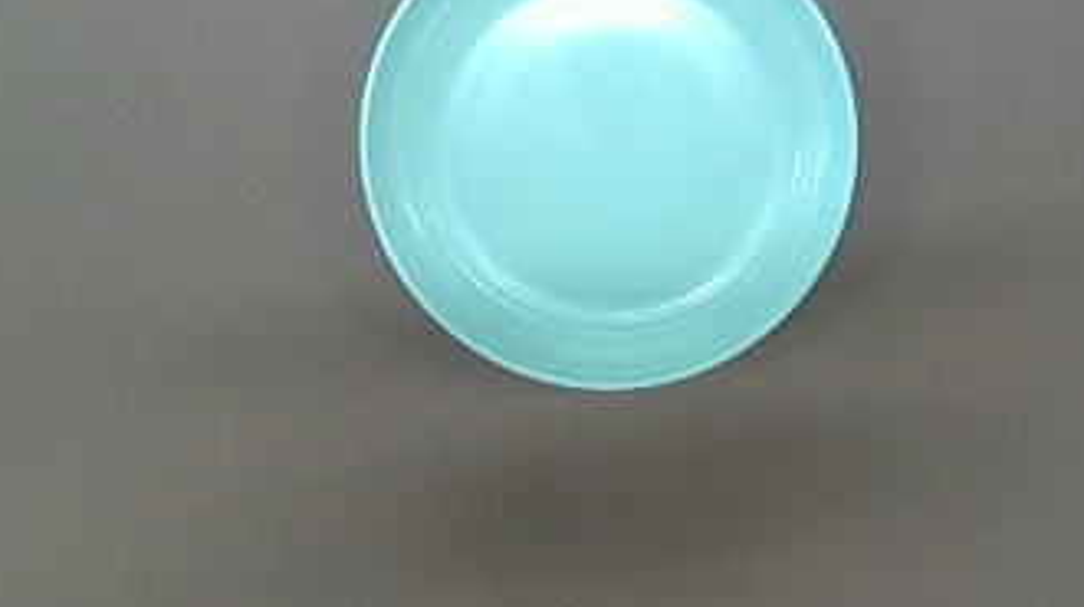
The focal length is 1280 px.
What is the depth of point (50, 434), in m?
0.555
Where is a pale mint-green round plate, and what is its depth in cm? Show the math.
Position in the image: (612, 106)
Edge pixels: (362, 142), (855, 142)
Size in pixels = 855 - 362 = 493 px
True size ≈ 19.5 cm
Depth = focal length · true size / size in pixels = 1280 · 19.5 / 493 = 50.6 cm
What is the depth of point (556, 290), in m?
0.532
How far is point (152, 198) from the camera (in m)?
0.535
